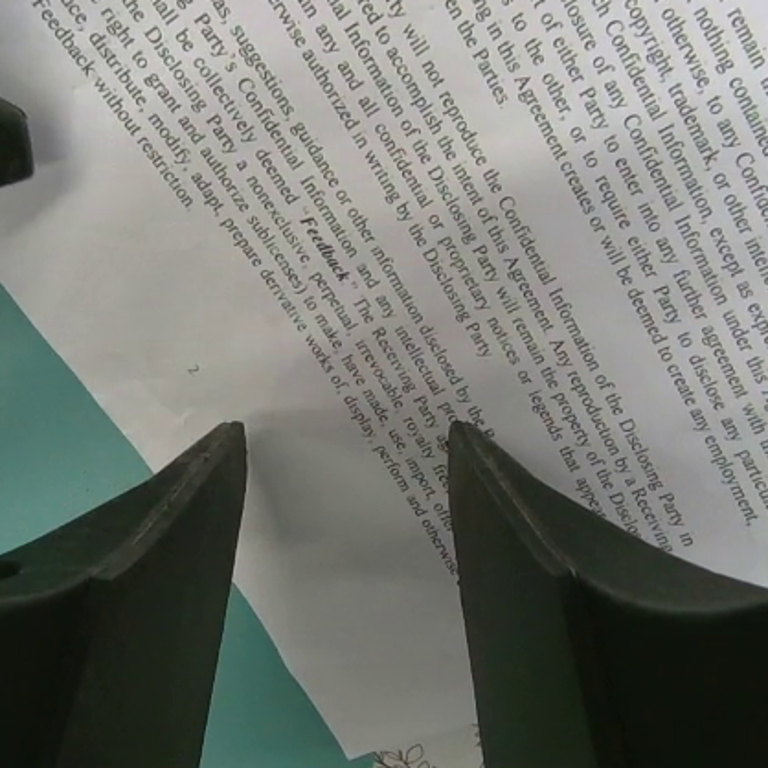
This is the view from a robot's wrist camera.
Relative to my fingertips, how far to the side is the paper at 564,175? Right: 40 mm.
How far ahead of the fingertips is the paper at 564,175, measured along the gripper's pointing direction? Roughly 27 mm.
